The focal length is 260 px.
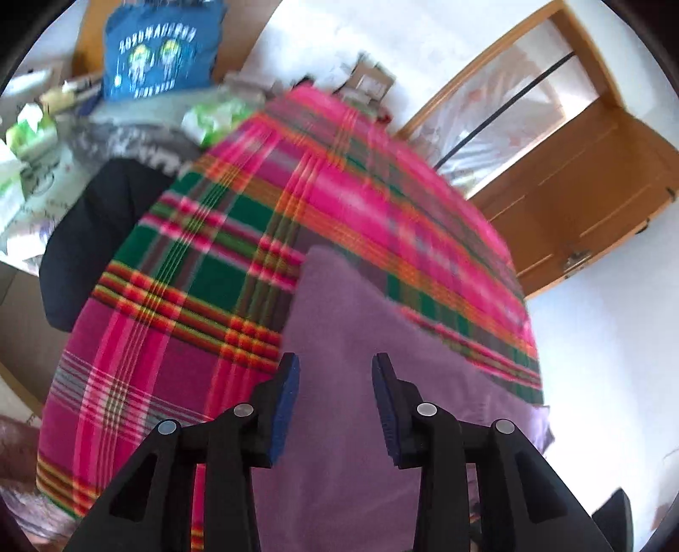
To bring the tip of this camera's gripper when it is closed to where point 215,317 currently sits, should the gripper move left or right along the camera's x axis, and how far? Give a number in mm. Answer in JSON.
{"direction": "left", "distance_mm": 77}

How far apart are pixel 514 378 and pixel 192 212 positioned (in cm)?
51.0

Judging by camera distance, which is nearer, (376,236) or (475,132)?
(376,236)

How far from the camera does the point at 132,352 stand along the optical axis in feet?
0.363

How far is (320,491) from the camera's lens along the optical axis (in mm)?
130

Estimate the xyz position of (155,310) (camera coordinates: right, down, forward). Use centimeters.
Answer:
(-10.9, 1.1, 12.8)

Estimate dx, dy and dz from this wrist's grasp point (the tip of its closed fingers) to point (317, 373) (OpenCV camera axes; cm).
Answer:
(-1.4, 2.0, 3.7)

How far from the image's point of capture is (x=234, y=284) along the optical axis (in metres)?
0.168

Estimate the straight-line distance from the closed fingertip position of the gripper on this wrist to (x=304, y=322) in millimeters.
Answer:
57

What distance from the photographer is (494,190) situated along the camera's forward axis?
1.450 meters

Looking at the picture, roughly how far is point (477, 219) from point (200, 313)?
2.253 ft

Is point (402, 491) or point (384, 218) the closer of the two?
point (402, 491)

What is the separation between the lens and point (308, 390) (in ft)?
0.522

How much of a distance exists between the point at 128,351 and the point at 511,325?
0.580 metres

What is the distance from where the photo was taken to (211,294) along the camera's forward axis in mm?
155

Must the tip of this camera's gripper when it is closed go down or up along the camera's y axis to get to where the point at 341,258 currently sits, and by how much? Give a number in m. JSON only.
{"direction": "up", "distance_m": 0.065}

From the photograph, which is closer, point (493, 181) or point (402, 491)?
point (402, 491)

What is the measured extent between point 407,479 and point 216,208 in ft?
0.860

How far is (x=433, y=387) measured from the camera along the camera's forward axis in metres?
0.223

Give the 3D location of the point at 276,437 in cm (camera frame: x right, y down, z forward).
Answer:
(-2.0, 4.7, 7.3)

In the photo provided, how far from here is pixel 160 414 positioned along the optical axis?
0.350 feet

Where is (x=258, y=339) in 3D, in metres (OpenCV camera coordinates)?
(-0.052, 0.031, 0.162)

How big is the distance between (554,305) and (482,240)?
96.7 centimetres

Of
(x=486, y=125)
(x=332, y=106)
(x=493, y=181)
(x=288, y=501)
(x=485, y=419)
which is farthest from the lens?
(x=493, y=181)

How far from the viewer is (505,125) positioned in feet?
4.064

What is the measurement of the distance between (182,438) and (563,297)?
1554 millimetres

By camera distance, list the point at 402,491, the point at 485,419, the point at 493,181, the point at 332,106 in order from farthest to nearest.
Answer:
1. the point at 493,181
2. the point at 332,106
3. the point at 485,419
4. the point at 402,491
